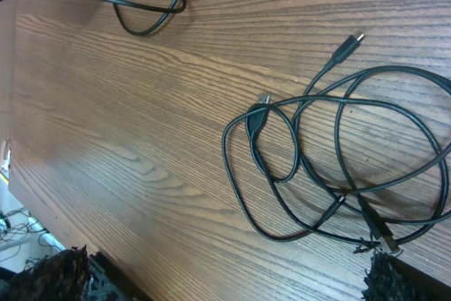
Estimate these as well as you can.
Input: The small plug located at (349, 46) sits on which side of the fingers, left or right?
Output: Right
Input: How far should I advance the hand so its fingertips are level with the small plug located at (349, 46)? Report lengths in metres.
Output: 0.199 m
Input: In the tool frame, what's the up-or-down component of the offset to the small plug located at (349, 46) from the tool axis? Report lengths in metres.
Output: Up 0.057 m
